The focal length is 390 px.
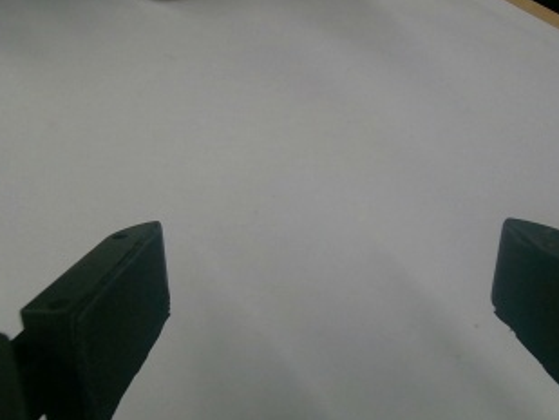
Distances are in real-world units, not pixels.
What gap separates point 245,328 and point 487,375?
100 mm

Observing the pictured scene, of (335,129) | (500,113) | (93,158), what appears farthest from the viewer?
(500,113)

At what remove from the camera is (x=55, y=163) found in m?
0.199

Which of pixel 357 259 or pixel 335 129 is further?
pixel 335 129

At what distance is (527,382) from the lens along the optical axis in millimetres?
153

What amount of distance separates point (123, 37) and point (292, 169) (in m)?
0.158

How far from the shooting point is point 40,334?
0.202 feet

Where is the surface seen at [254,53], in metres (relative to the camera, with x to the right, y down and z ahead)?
(-0.017, -0.109, 0.274)

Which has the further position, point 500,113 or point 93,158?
point 500,113

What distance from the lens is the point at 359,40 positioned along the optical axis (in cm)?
30.0

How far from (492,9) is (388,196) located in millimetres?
284

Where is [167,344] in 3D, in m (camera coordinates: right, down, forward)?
(-0.043, 0.051, 0.151)

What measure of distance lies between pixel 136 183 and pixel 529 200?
0.698 feet

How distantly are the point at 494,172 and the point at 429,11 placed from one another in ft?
0.651

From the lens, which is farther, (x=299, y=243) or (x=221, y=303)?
(x=299, y=243)

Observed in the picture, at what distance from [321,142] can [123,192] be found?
0.358 ft

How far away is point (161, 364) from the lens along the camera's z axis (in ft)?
0.481

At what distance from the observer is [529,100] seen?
276 millimetres

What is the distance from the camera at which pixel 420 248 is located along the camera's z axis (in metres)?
0.188

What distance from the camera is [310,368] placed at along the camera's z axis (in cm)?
15.0

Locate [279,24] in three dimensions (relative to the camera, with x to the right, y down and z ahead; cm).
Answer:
(0.0, -14.3, 30.2)

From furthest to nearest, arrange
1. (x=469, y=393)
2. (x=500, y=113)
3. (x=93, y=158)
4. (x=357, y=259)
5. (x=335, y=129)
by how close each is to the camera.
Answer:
(x=500, y=113)
(x=335, y=129)
(x=93, y=158)
(x=357, y=259)
(x=469, y=393)

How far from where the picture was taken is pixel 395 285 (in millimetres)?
175
